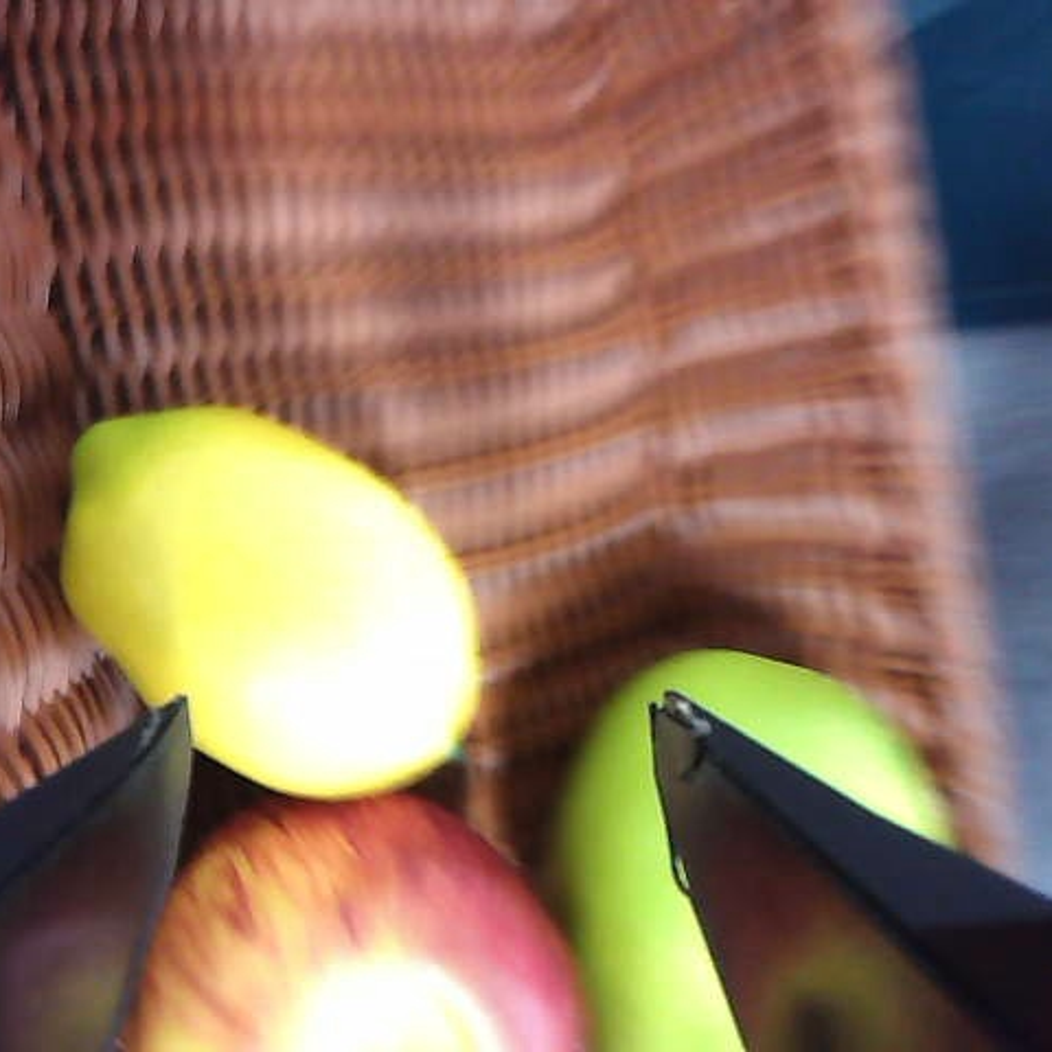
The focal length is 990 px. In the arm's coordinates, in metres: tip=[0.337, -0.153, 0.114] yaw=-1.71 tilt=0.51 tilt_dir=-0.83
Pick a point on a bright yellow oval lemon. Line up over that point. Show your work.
Bright yellow oval lemon: pixel (268, 603)
Going straight down, the gripper lands at: (351, 717)
Error right in the picture ~ -0.014 m
Error up in the picture ~ 0.018 m
Picture right, in the arm's axes = (cos(yaw), sin(yaw)) = (cos(-1.71), sin(-1.71)) = (-0.139, -0.990)
Picture up, in the arm's axes = (-sin(yaw), cos(yaw)) = (0.990, -0.139)
Move = error right * picture right + error up * picture up = -0.014 * (-0.139, -0.990) + 0.018 * (0.990, -0.139) = (0.020, 0.011) m
Goal = tip + move = (0.337, -0.153) + (0.020, 0.011) = (0.357, -0.142) m
Distance to move = sqrt(0.020**2 + 0.011**2) = 0.023 m
Lined up before the move (within 0.02 m)? 0.023 >= 0.02, so no
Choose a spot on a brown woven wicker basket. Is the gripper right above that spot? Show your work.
Brown woven wicker basket: pixel (435, 286)
Going straight down, the gripper lands at: (351, 717)
Error right in the picture ~ 0.033 m
Error up in the picture ~ 0.086 m
Picture right, in the arm's axes = (cos(yaw), sin(yaw)) = (cos(-1.71), sin(-1.71)) = (-0.139, -0.990)
Picture up, in the arm's axes = (-sin(yaw), cos(yaw)) = (0.990, -0.139)
Move = error right * picture right + error up * picture up = 0.033 * (-0.139, -0.990) + 0.086 * (0.990, -0.139) = (0.081, -0.045) m
Goal = tip + move = (0.337, -0.153) + (0.081, -0.045) = (0.418, -0.198) m
Distance to move = sqrt(0.081**2 + (-0.045)**2) = 0.093 m
Lined up (within 0.02 m)? 0.093 >= 0.02, so no
